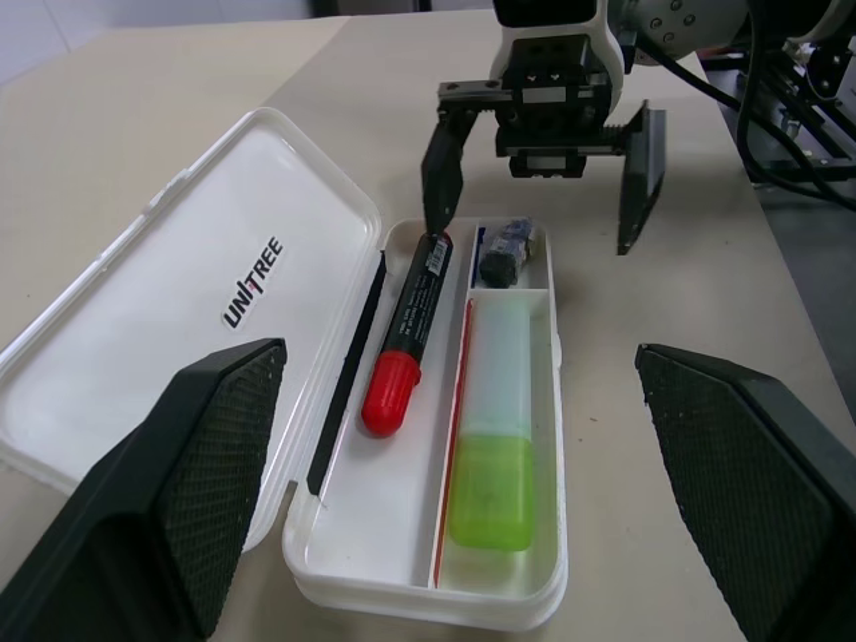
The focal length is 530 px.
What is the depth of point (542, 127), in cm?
24.2
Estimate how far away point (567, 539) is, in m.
0.18
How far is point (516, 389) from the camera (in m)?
0.21
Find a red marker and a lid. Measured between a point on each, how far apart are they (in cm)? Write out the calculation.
Red marker: pixel (396, 373), depth ≈ 21.8 cm
Lid: pixel (254, 246), depth ≈ 22.4 cm
Gap in the image plane ≈ 8.1 cm
Depth gap = 22.4 − 21.8 = 0.6 cm
Straight-line distance = √(gap in the image plane² + depth gap²) = √(8.1² + 0.6²) = 8.1 cm
